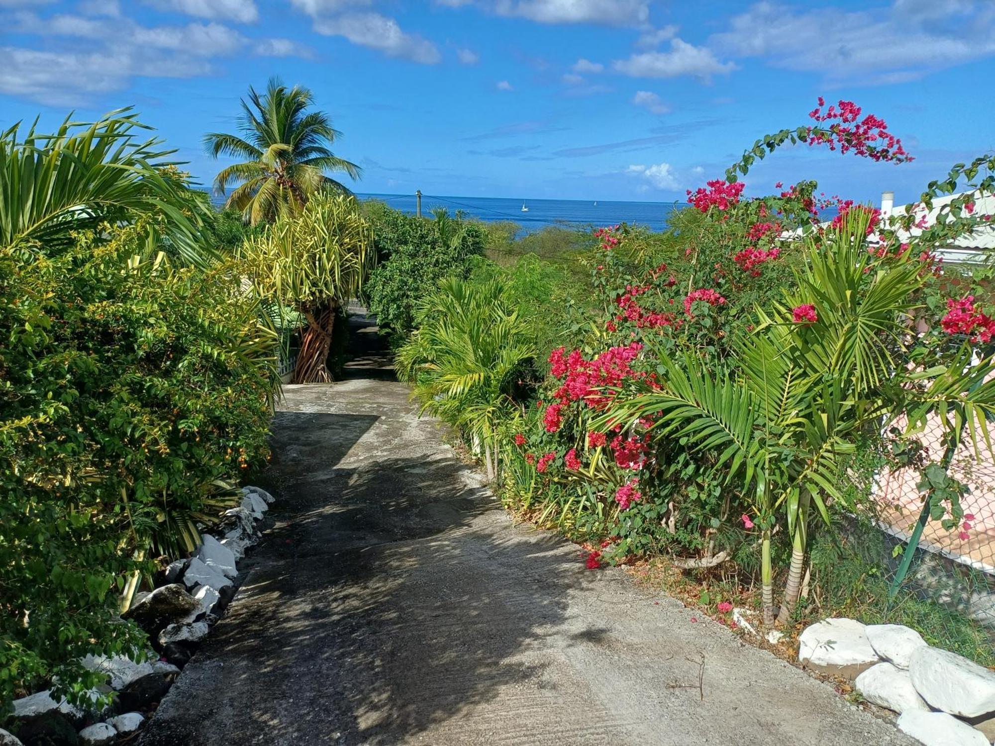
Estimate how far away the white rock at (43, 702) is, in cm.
355.7
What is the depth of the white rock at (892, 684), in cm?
375.4
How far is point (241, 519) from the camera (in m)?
7.219
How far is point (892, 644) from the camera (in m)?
3.932
